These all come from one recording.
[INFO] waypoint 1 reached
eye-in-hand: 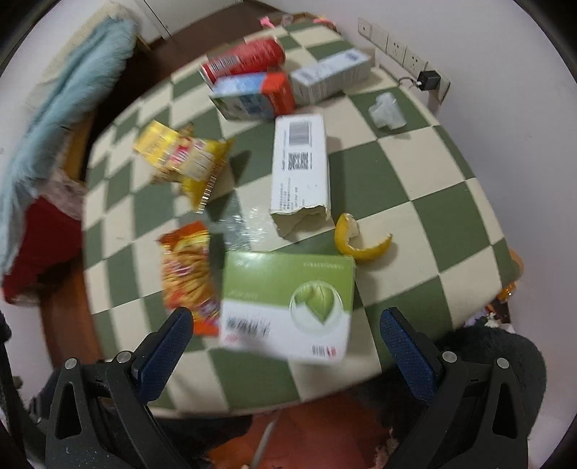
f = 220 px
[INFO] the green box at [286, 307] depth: 13.1 cm.
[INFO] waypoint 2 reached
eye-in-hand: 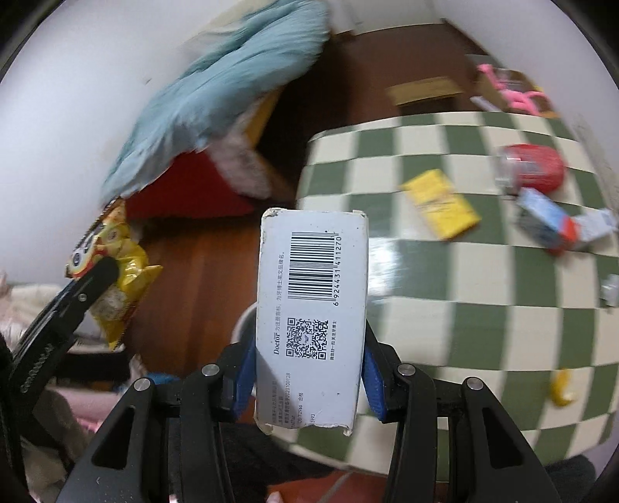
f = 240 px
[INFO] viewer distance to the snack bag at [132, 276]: 13.3 cm.
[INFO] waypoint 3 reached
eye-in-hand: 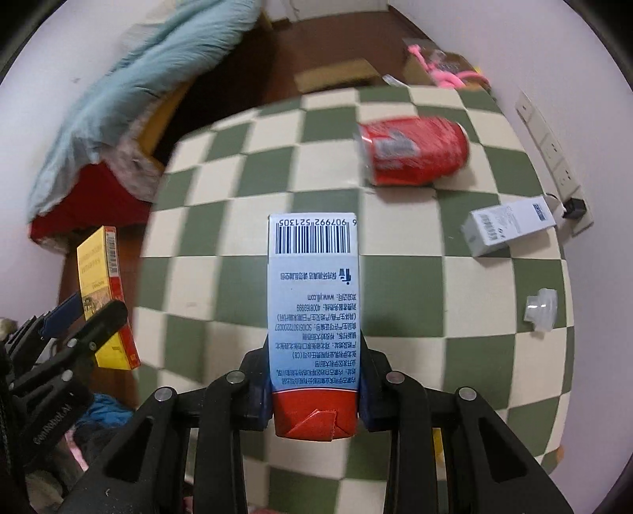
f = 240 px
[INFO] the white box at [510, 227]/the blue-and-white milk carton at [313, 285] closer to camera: The blue-and-white milk carton.
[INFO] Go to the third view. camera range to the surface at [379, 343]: 20.0 cm.
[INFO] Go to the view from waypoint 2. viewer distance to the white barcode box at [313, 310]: 9.2 cm.
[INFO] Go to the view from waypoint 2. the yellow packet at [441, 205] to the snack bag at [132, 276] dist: 32.5 cm.
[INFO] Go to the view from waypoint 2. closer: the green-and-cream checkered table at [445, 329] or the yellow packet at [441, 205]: The green-and-cream checkered table.
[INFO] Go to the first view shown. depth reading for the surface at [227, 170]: 22.5 cm.
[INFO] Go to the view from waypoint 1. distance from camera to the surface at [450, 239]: 16.9 cm.
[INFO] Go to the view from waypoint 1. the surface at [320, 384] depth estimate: 17.1 cm.
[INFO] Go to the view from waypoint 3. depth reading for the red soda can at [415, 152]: 18.4 cm.
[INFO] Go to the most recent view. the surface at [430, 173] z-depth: 19.6 cm.
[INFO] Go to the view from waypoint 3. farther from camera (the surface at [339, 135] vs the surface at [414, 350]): The surface at [339, 135].
